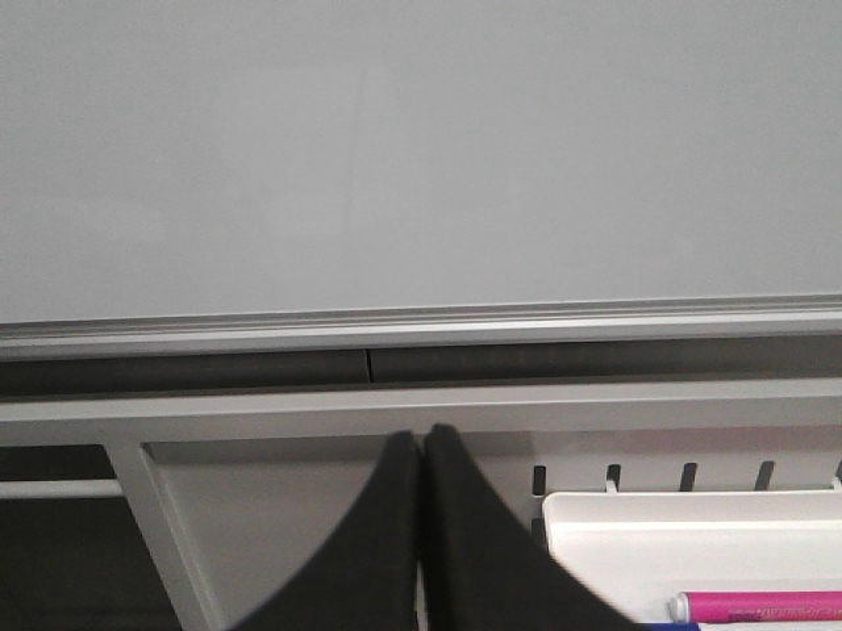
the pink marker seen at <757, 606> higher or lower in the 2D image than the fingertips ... Lower.
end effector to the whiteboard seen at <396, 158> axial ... 6.7 inches.
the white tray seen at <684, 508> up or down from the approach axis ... Down.
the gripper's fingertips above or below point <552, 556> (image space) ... Above.
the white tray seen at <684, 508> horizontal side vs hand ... Right.
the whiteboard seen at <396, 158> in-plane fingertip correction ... 0.4 inches to the left / 1.3 inches up.
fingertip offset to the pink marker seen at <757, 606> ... 6.5 inches to the right / 7.2 inches down / 5.8 inches forward.
